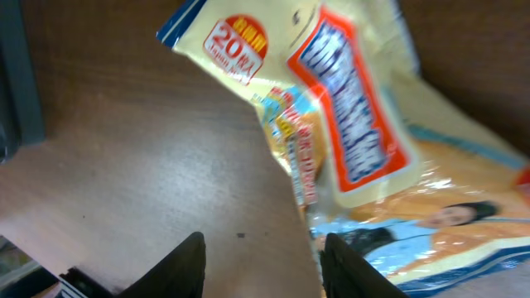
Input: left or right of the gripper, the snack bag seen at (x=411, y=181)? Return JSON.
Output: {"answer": "right"}
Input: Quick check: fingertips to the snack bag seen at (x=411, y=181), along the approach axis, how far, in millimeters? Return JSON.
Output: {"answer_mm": 24}
